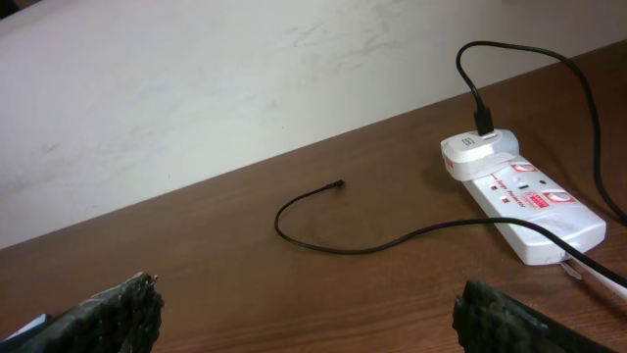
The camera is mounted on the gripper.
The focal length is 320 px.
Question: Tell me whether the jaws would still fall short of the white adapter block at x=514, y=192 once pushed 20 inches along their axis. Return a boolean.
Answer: False

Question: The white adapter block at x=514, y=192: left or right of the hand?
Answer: Right

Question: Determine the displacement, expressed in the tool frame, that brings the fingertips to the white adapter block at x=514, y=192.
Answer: Right: 7.5 inches, down: 2.7 inches, forward: 7.6 inches

